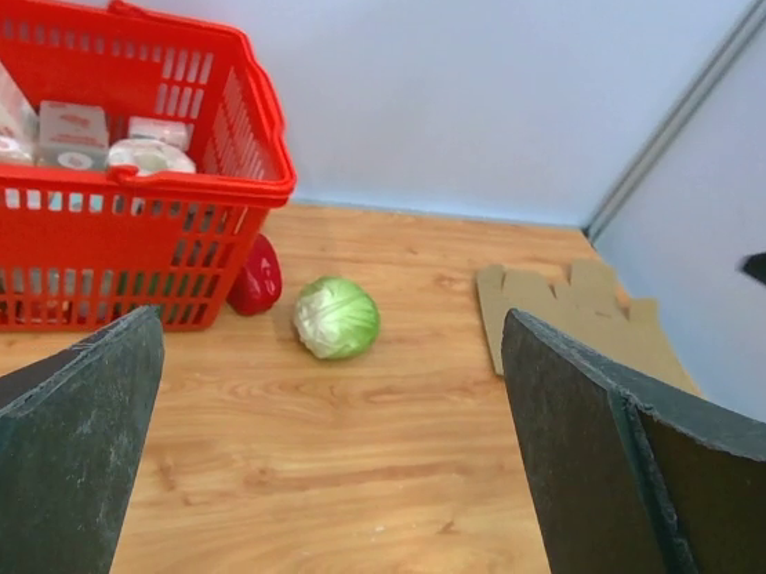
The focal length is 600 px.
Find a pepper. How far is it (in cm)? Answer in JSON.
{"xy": [254, 291], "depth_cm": 69.3}
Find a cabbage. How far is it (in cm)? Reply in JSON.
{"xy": [336, 312], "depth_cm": 66.4}
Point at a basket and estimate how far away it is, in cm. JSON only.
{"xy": [31, 249], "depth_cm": 51.7}
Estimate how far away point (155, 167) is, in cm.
69.8
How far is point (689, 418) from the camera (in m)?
0.08
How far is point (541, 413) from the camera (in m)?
0.12
